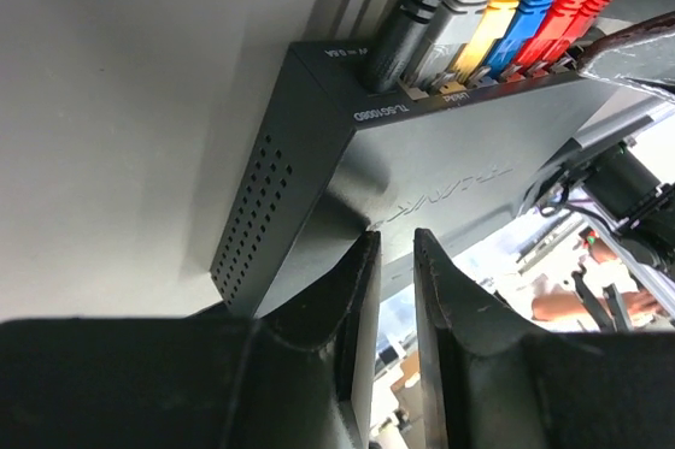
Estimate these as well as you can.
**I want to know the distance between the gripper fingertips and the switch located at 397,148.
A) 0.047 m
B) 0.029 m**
A)

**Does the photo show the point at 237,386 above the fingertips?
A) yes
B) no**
B)

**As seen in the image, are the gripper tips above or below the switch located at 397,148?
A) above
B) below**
B)

